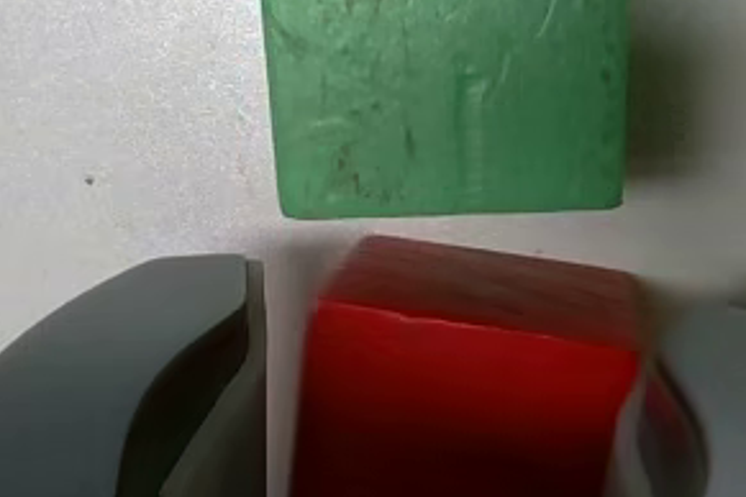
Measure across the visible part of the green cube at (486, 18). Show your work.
Real size ≈ 3.8 cm
Endpoints: (266, 36), (626, 7)
Apparent size = sqrt((626 - 266)^2 + (36 - 7)^2) = 361 px
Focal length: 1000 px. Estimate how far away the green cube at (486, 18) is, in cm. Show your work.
Distance from the camera = focal length * real size / apparent size = 1000 * 3.8 / 361 = 10.5 cm
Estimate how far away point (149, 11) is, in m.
0.150
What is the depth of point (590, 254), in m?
0.145
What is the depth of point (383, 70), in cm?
11.0
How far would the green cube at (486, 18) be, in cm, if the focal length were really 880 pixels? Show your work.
Distance from the camera = focal length * real size / apparent size = 880 * 3.8 / 361 = 9.3 cm
